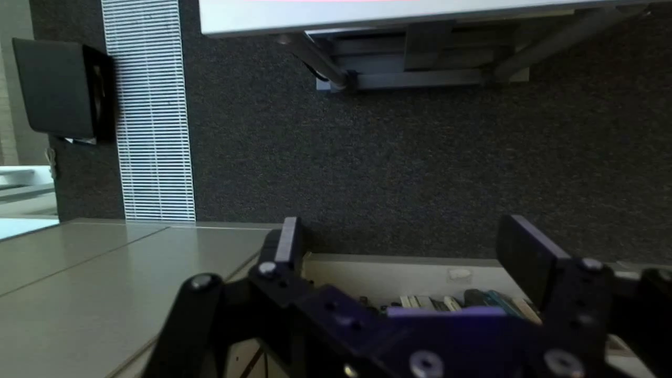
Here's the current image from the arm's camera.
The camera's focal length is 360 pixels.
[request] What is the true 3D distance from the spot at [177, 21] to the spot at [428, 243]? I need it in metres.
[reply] Approximately 1.155 metres
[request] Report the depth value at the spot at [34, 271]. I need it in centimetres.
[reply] Approximately 83.7 centimetres
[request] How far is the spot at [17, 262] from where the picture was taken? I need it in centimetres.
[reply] Approximately 89.8 centimetres
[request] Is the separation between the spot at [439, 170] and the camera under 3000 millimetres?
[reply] Yes
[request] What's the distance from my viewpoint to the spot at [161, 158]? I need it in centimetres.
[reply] Approximately 134.2 centimetres
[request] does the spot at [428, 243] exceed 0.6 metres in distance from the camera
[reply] Yes
